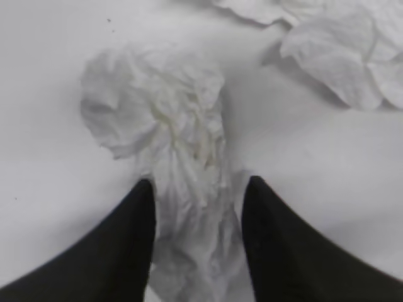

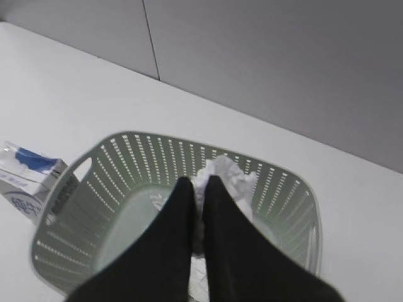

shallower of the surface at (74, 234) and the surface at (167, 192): the surface at (74, 234)
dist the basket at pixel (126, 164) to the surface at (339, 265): 0.241 m
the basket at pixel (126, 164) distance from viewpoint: 0.336 m
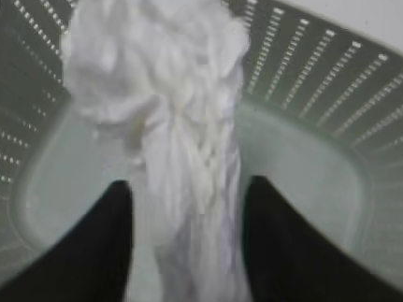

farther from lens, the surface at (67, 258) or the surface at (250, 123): the surface at (250, 123)
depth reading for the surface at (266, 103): 0.253 m
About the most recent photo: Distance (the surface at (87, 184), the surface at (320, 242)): 0.181 m
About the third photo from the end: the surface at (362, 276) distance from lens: 0.062 m
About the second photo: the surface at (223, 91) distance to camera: 0.462 m
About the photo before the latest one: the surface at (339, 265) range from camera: 0.309 m
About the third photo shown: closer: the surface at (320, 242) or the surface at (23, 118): the surface at (320, 242)
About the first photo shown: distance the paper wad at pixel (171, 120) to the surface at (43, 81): 0.053 m
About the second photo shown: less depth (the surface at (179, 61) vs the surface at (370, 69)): the surface at (370, 69)
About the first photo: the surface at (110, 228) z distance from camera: 0.083 m
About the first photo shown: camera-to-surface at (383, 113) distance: 0.109 m
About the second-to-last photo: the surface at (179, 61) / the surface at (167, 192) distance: 0.212 m
